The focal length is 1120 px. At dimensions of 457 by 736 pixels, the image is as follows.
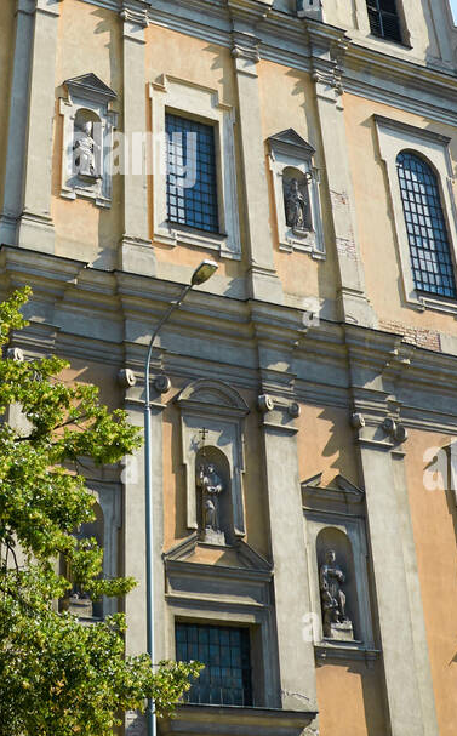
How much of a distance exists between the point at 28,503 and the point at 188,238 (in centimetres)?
1078

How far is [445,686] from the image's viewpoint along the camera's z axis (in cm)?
2124

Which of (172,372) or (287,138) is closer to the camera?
(172,372)

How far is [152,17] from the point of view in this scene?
2392cm

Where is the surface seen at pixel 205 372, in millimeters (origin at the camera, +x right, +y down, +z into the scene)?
(-433, 71, 20908)

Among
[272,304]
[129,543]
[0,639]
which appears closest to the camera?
[0,639]

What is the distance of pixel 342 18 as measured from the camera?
90.5 ft

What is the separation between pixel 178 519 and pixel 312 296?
603cm

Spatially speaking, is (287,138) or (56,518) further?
(287,138)

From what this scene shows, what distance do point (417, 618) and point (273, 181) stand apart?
9.16 meters

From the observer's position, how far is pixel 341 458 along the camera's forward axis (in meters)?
22.0

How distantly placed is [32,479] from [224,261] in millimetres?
10591

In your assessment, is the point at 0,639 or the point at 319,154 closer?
the point at 0,639

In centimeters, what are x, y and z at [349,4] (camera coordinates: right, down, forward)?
(314, -929, 2806)

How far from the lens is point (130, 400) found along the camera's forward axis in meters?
19.6

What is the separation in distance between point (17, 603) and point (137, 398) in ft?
24.2

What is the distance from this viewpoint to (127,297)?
66.4 ft

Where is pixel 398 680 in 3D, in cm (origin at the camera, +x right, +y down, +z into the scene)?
(285, 526, 2037)

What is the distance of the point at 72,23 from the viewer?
2262 centimetres

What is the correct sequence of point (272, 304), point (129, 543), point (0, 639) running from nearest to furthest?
point (0, 639), point (129, 543), point (272, 304)

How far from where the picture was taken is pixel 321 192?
24564 mm

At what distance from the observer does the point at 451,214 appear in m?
26.8

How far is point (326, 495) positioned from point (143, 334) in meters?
4.54
